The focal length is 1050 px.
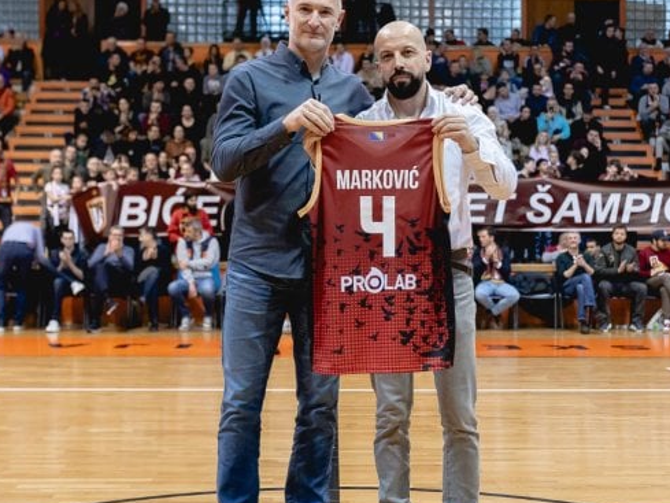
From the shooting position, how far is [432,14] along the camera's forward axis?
72.5 ft

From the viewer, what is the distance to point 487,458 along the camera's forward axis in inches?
211

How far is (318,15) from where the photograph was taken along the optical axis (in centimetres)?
357

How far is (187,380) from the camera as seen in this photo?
329 inches

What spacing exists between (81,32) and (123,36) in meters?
1.10

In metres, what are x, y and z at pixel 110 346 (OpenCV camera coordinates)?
(-2.35, 0.99, 10.97)

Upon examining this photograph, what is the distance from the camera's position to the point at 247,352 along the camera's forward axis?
3589 millimetres

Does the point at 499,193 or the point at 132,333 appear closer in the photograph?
the point at 499,193

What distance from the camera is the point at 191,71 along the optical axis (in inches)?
679

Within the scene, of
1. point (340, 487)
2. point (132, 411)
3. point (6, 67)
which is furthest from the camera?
point (6, 67)

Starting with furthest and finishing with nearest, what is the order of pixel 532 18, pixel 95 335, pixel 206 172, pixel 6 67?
pixel 532 18, pixel 6 67, pixel 206 172, pixel 95 335

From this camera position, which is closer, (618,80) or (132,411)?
(132,411)

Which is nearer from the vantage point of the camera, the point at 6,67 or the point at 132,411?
the point at 132,411

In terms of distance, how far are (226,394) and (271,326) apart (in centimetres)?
28

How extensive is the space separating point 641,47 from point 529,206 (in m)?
8.40

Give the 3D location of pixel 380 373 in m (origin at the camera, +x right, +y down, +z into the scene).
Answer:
(0.15, 0.41, 3.56)

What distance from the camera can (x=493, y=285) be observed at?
12736 millimetres

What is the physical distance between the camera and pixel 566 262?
13.0 m

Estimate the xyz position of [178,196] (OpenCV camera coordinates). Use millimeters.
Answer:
(-1967, -690, 13230)

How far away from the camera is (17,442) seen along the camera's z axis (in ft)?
19.2

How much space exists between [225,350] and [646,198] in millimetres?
10665

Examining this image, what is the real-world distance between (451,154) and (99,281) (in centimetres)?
968

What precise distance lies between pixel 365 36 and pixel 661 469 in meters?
16.4
